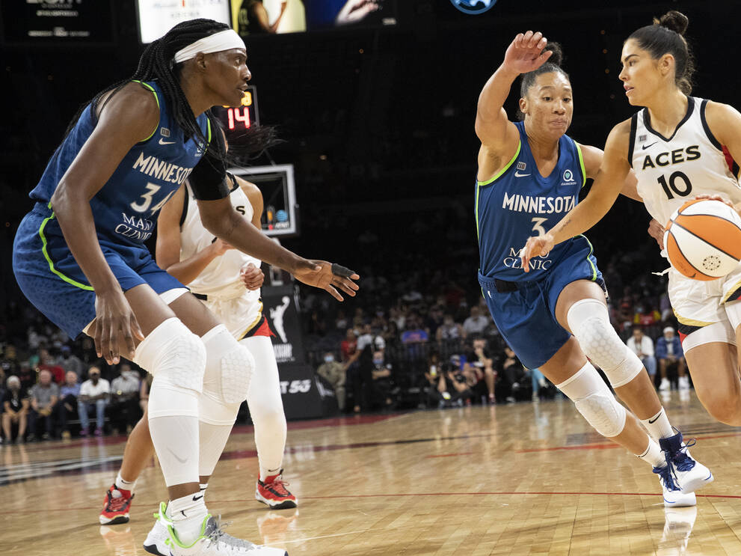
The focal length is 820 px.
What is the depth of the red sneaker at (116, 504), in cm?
414.1
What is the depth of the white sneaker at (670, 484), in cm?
352.1
